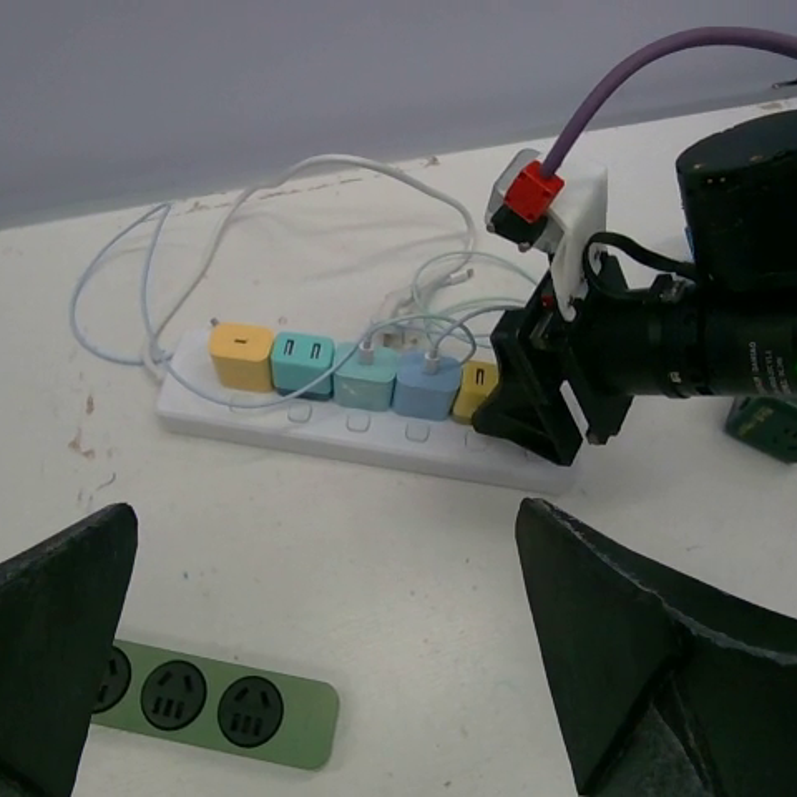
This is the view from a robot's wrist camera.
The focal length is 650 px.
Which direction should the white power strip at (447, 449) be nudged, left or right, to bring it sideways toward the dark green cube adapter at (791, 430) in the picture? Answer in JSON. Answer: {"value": "right"}
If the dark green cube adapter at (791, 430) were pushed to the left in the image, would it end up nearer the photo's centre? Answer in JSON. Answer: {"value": "yes"}
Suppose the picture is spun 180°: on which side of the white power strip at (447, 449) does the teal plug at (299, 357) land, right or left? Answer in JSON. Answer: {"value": "right"}
